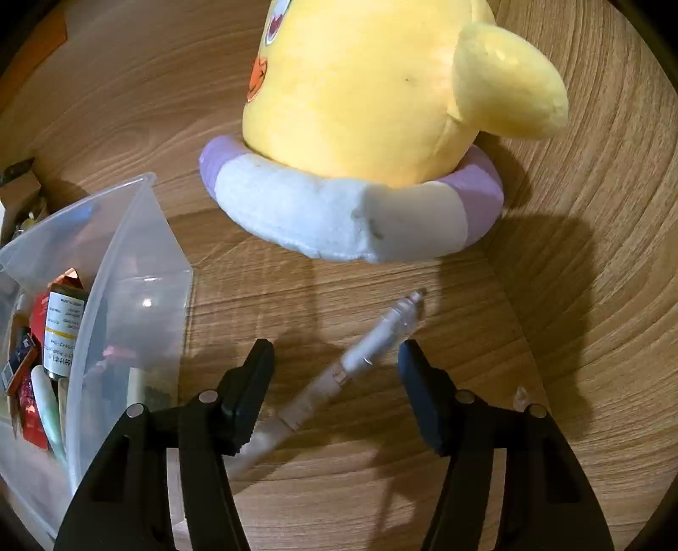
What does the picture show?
A black gripper is over a pen on a wooden surface, with a yellow plush toy and a clear plastic bin of small items nearby.
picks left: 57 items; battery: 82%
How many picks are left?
57 items
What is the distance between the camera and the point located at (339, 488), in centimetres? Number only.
8.9
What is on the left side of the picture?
It is a clear plastic bin holding small items.
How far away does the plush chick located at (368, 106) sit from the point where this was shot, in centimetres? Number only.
8.2
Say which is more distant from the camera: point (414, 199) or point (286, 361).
point (286, 361)
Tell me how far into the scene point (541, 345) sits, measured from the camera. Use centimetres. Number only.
11.3
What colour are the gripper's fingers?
Black
